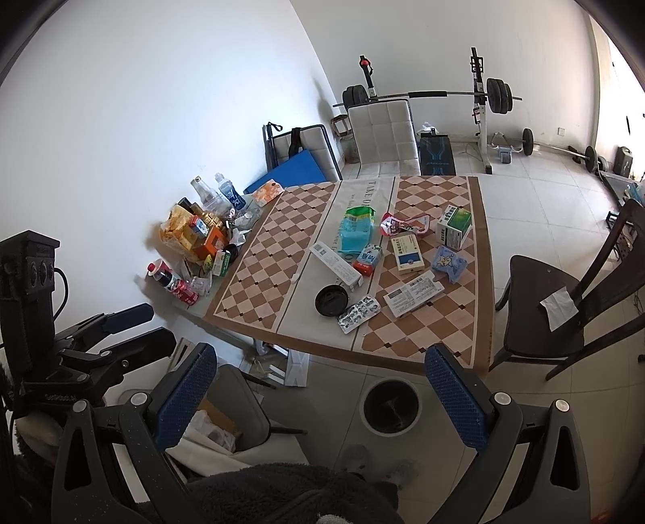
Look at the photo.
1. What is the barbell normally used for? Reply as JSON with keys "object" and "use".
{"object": "barbell", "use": "weightlifting"}
2. What's the minimum gripper opening that fits around the black round lid seen at (331,301)?
Approximately 8.9 cm
3. open gripper how much for the teal packet seen at (355,230)?
Approximately 9.6 cm
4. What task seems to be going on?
sorting or tidying items on a table
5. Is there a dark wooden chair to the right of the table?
Yes, there is.
